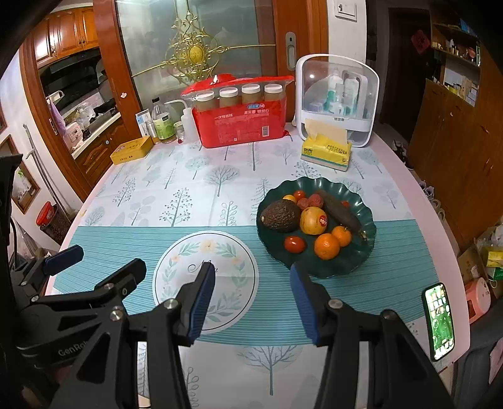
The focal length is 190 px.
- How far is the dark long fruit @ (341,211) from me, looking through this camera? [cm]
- The z-distance from the camera to the dark long fruit @ (341,211) is 32.2 cm.
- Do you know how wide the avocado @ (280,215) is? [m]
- Side to side, the width of the avocado @ (280,215) is about 0.072 m.
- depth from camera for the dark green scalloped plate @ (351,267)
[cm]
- Looking through the camera, the dark green scalloped plate @ (351,267) is about 28.0 cm away.
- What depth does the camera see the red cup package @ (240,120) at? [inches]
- The distance from the camera to the red cup package @ (240,120) is 20.7 in.
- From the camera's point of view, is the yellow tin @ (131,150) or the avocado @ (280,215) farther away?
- Out of the avocado @ (280,215) and the yellow tin @ (131,150), the one further from the camera is the yellow tin.
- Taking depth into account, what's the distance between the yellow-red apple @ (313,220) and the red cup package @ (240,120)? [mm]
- distance from the yellow-red apple @ (313,220) to the red cup package @ (240,120) is roughly 386 mm
